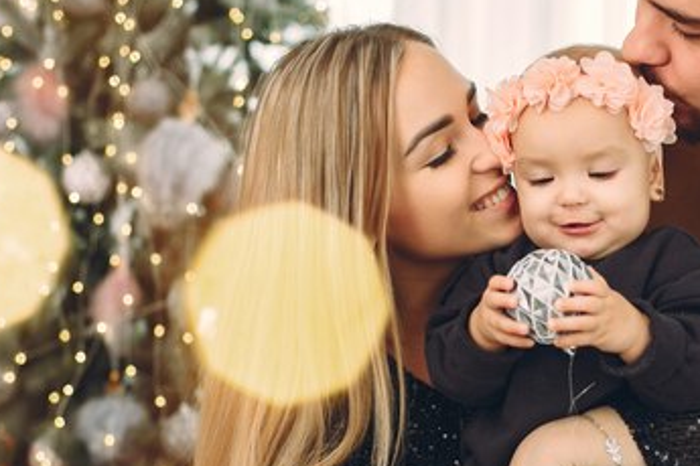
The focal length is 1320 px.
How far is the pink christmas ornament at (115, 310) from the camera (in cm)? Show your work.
Edge pixels: (127, 264), (110, 355)
Real span: about 22.1 cm
Span in the image = sqrt((127 - 110)^2 + (355 - 264)^2) = 93 px
Depth = focal length * real span / span in the image = 1320 * 22.1 / 93 = 313.7 cm
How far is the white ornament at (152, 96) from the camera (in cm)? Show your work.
Edge pixels: (125, 100), (172, 101)
Real span: about 11.0 cm
Span in the image = sqrt((172 - 125)^2 + (101 - 100)^2) = 47 px
Depth = focal length * real span / span in the image = 1320 * 11.0 / 47 = 308.9 cm
